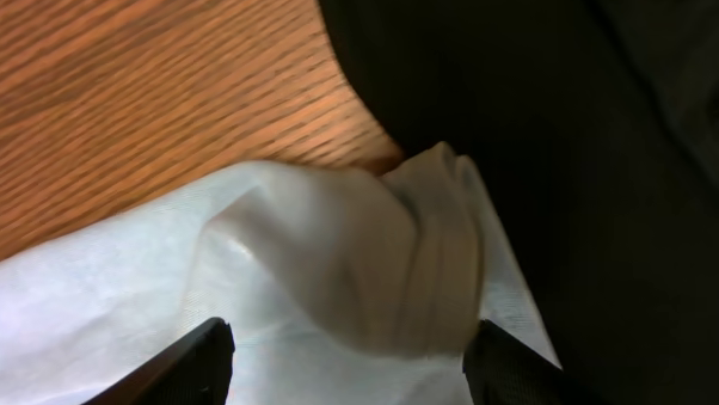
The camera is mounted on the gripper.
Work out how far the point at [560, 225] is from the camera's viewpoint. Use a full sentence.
The point at [560, 225] appears at a camera distance of 120 mm.
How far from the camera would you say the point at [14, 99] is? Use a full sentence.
The point at [14, 99] is at a depth of 145 mm.
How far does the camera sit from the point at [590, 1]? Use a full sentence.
The distance from the camera to the point at [590, 1] comes out to 109 mm.
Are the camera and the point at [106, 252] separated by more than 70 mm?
Yes.
